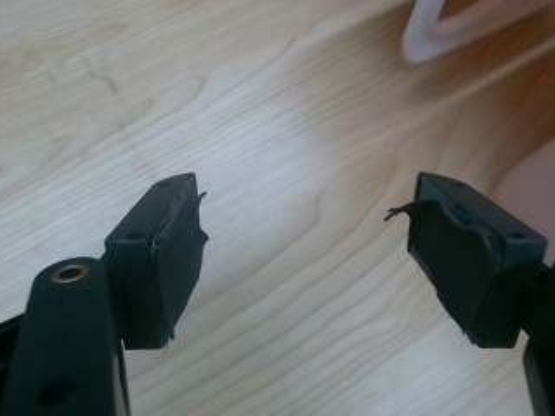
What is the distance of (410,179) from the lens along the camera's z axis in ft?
0.695

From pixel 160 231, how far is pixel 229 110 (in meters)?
0.148

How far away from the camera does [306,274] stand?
0.607ft

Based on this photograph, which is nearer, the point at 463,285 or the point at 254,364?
the point at 463,285

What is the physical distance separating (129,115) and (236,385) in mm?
149

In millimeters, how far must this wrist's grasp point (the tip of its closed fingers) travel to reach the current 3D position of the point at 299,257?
76

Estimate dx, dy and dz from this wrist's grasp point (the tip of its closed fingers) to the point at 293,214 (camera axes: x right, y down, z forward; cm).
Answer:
(-0.1, -0.4, 8.2)

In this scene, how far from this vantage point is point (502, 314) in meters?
0.079

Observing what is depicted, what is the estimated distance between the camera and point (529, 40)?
0.872 ft

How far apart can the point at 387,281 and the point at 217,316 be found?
85 mm

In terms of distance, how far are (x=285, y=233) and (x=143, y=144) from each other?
3.51 inches

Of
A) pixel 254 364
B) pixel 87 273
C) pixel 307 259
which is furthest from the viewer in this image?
pixel 307 259

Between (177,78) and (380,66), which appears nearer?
(177,78)

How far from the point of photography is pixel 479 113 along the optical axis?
9.28 inches

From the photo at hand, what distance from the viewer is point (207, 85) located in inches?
8.61

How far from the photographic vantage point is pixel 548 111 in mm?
243

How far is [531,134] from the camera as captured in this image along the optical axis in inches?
9.24

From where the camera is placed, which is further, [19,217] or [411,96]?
[411,96]

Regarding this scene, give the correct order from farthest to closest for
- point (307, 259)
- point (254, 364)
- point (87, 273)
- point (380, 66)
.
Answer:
point (380, 66), point (307, 259), point (254, 364), point (87, 273)

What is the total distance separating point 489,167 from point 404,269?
88mm

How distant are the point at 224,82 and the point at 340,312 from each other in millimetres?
144

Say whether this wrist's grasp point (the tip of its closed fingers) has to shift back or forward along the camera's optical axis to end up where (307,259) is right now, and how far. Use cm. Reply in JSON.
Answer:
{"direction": "forward", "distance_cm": 7.5}

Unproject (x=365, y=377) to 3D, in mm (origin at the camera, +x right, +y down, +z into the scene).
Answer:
(40, 77, 171)

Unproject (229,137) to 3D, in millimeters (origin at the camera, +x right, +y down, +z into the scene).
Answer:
(-26, -39, 208)

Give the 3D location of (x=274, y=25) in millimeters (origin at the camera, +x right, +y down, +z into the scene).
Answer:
(-2, -118, 242)

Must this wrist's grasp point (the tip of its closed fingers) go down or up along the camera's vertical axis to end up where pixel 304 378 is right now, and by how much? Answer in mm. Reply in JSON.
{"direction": "down", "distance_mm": 69}

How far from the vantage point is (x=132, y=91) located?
0.211 m
